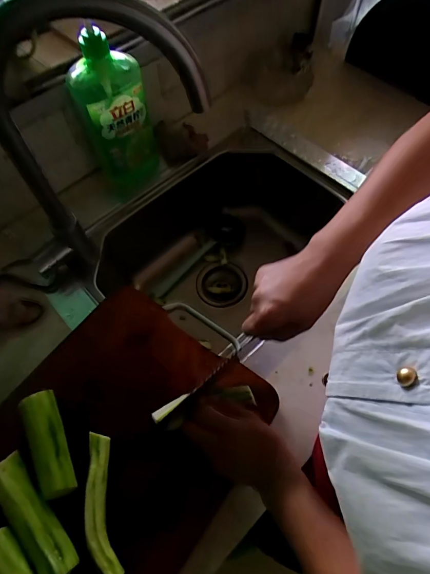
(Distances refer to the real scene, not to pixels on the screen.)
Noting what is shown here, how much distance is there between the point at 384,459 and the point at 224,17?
2.509ft

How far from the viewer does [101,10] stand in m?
0.284

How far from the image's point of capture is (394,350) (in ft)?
0.694

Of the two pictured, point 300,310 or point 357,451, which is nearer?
point 357,451

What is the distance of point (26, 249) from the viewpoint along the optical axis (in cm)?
55.5

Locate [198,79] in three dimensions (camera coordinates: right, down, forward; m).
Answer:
(-0.016, -0.205, 0.338)

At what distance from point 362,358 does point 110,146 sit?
51.3 cm

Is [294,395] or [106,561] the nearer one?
[106,561]

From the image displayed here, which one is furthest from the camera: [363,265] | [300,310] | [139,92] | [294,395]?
[139,92]

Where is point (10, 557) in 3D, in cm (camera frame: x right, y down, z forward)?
(-19.7, 25.9, 32.8)

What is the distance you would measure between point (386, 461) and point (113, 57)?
23.30 inches

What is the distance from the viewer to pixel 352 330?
0.802 feet

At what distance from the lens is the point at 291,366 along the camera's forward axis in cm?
46.8

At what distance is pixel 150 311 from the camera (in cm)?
47.5

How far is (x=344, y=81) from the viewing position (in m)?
0.722

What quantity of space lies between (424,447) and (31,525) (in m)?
0.366

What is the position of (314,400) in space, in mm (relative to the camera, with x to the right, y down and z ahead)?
(131, 149, 447)

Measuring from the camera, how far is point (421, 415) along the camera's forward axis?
0.608 ft

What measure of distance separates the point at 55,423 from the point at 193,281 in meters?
0.407

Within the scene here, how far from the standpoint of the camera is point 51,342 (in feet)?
1.640

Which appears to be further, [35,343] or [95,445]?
[35,343]

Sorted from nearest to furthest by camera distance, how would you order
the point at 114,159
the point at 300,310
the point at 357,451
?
the point at 357,451, the point at 300,310, the point at 114,159

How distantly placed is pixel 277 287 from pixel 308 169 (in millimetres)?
388
